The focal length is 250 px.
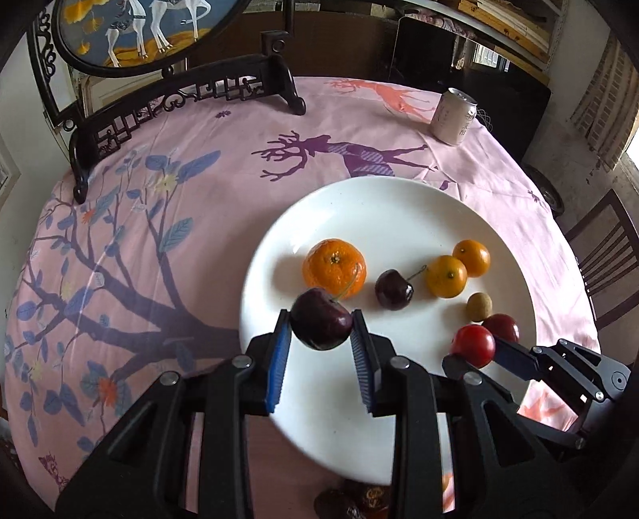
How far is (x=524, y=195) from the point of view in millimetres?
288

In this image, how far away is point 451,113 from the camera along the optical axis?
11.72 inches

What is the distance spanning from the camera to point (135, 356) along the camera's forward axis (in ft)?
0.48

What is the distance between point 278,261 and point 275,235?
0.02 metres

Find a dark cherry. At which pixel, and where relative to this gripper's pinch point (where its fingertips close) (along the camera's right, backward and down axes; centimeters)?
(321, 319), offset (0.1, 2.5, -0.6)

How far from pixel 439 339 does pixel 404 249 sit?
0.09 metres

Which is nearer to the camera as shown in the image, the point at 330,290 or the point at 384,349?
the point at 384,349

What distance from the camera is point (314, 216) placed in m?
0.20

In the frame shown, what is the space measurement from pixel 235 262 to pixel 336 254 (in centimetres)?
8.8

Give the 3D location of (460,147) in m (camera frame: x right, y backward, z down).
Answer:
(0.240, -0.341, -0.180)

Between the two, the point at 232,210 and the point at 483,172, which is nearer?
the point at 232,210

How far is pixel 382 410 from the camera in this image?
0.07 m

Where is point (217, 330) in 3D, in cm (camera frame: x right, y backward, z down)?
(-7.8, -16.9, 5.9)

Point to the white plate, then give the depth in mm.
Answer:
(399, 204), 225 mm

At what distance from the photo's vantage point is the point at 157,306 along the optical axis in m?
0.17

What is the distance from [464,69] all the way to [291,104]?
2428 millimetres

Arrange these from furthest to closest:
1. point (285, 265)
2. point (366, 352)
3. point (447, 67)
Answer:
point (447, 67) > point (285, 265) > point (366, 352)

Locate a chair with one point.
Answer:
(602, 263)

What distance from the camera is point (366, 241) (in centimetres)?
21.1

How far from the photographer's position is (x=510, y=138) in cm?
105.4
